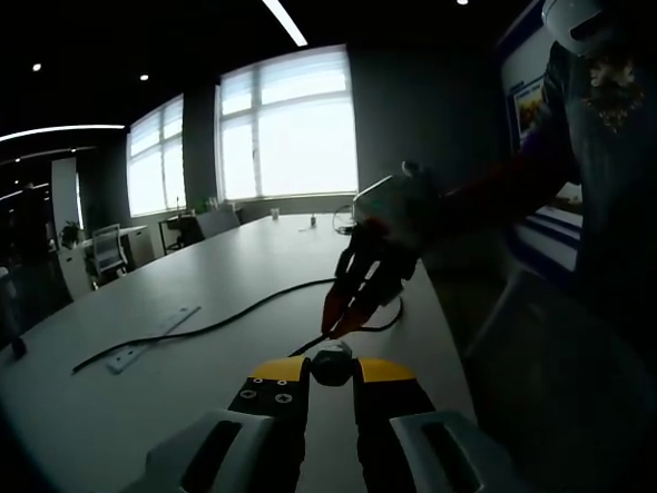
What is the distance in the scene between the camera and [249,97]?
2427 mm

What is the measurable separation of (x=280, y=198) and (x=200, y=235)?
134.3cm

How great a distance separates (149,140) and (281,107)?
282.6 centimetres

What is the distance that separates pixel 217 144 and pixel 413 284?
3089mm

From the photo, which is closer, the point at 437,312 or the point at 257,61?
the point at 437,312

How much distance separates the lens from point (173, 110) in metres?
2.790

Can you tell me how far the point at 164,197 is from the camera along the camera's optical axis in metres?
3.214

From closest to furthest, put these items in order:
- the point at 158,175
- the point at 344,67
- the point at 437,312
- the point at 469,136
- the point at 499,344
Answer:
1. the point at 499,344
2. the point at 437,312
3. the point at 469,136
4. the point at 344,67
5. the point at 158,175

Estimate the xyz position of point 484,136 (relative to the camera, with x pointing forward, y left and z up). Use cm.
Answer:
(179.8, -157.7, 112.6)

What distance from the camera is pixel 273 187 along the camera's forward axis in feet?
8.735

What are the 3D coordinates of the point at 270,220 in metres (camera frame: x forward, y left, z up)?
(1.875, 0.477, 0.211)

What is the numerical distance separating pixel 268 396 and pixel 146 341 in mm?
491

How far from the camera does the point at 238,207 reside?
279.9cm

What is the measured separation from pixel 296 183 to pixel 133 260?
2606mm

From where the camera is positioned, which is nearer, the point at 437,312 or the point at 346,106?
the point at 437,312

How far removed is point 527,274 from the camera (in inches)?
9.11

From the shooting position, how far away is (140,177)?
3300mm

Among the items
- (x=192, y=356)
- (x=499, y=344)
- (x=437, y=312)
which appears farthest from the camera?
(x=437, y=312)

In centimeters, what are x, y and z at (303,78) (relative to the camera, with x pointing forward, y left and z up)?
(220.3, 28.6, 194.7)

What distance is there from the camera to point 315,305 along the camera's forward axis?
1.733 ft

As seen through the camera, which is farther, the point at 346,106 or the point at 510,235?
the point at 346,106

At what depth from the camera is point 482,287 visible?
203.1cm

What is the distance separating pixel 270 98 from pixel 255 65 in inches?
24.89
